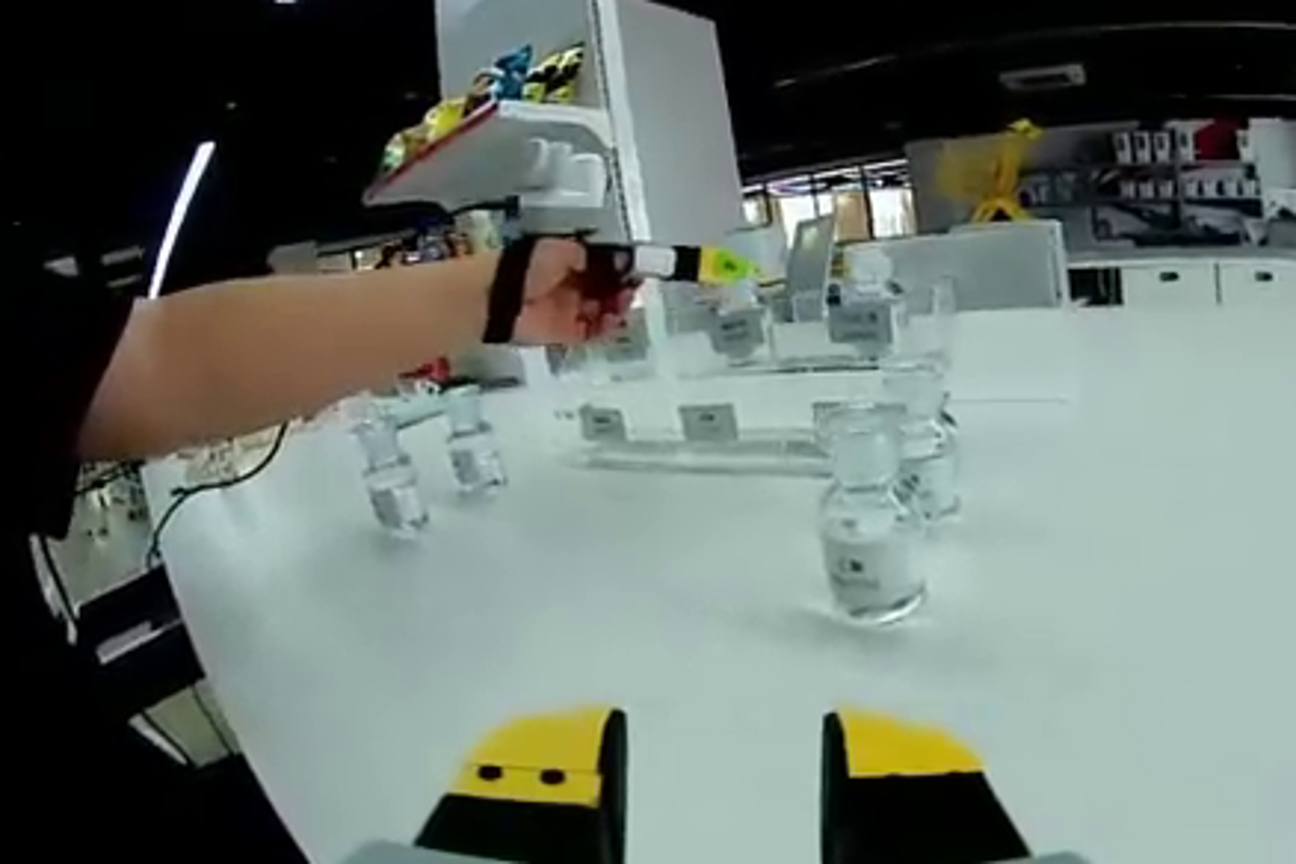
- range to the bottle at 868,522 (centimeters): 24
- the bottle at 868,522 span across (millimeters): 39
